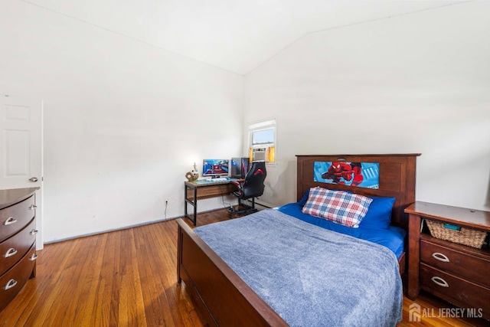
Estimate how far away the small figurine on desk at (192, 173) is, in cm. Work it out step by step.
Edges: (196, 164), (185, 177)
Physical size: about 33.8 cm
Size in the image = sqrt((196 - 185)^2 + (177 - 164)^2) = 17 px
Focal length: about 180 px
Distance = focal length * physical size / size in the image = 180 * 33.8 / 17 = 357.9 cm
